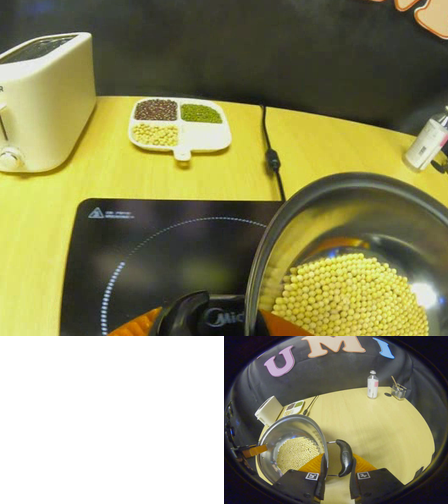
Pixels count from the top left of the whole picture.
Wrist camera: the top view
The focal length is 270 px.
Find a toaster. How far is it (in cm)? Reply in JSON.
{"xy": [33, 101], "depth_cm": 22.0}
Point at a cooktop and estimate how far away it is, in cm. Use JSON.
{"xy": [159, 254], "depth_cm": 21.4}
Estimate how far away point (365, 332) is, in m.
0.17
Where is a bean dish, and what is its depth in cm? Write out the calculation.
Position in the image: (178, 123)
Endpoints: (128, 130), (229, 130)
Size in the image = 229 - 128 = 101 px
Actual size: about 15.7 cm
Distance = focal length * actual size / size in the image = 270 * 15.7 / 101 = 42.0 cm
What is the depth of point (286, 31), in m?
0.39
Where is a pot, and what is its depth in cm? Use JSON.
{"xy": [372, 270], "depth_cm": 21.5}
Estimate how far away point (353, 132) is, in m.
0.53
